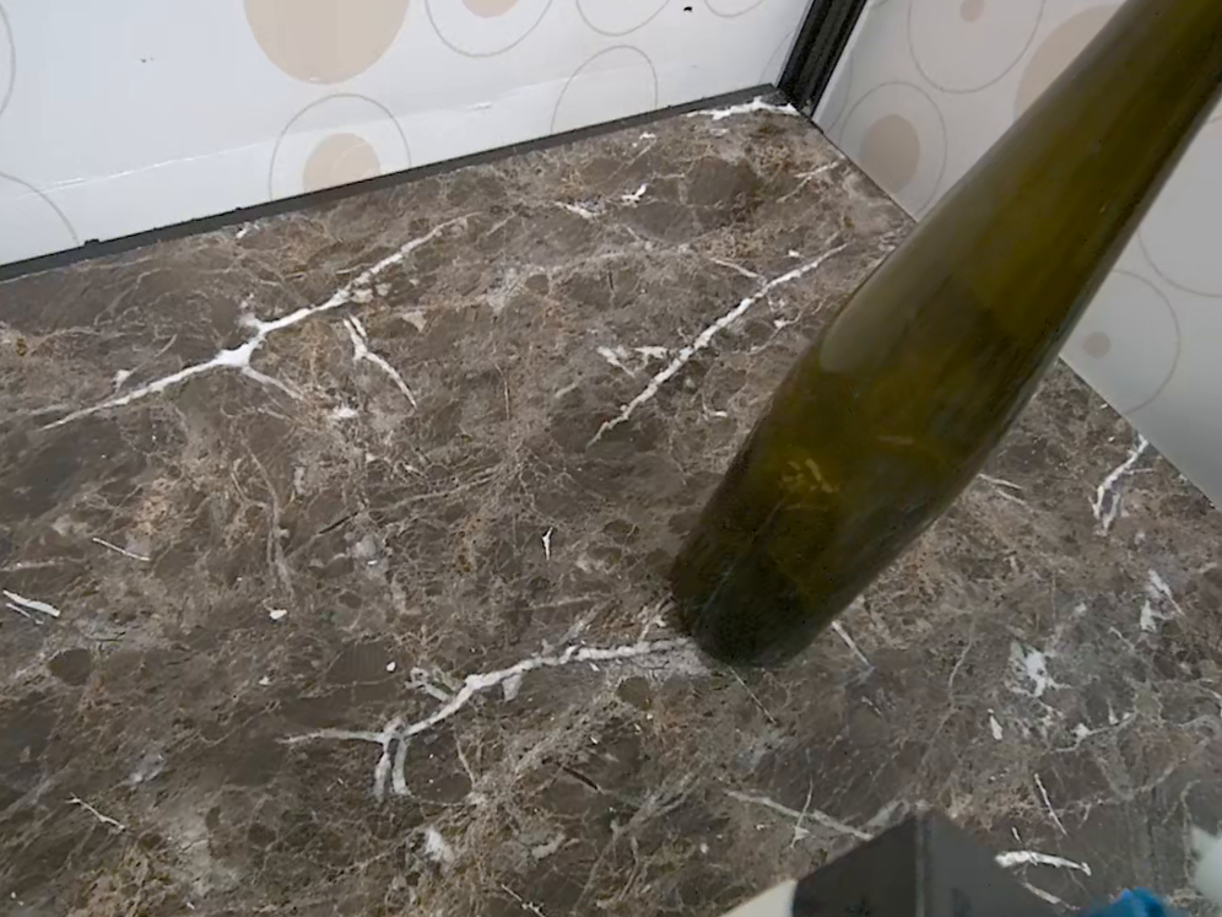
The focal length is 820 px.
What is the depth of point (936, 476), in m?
0.28
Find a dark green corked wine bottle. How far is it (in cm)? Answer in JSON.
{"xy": [893, 405], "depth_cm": 27.3}
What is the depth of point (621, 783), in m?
0.36
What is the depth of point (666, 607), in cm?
41.1
